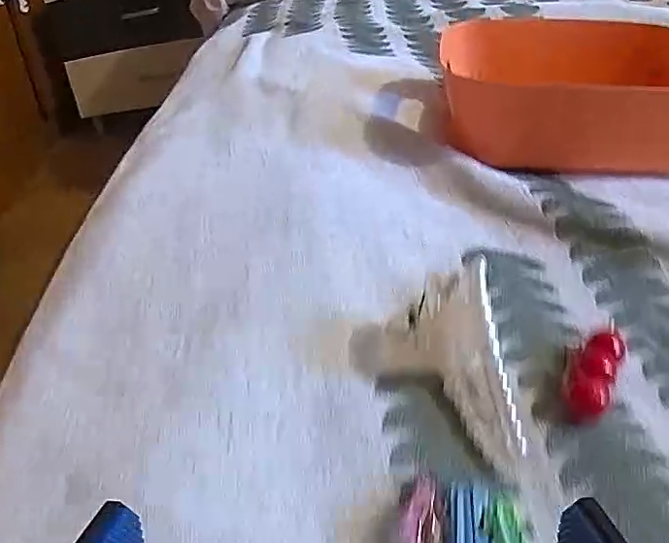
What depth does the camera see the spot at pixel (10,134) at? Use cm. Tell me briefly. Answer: The camera is 126.6 cm from the spot at pixel (10,134).
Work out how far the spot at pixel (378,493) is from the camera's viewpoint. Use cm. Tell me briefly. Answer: I'd estimate 20.5 cm.
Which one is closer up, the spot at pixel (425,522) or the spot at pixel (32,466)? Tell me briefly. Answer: The spot at pixel (425,522) is closer to the camera.
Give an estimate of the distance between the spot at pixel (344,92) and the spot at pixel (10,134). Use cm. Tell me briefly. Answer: About 113.9 cm, straight-line.
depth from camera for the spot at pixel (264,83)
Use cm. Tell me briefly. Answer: 50.6 cm, roughly.
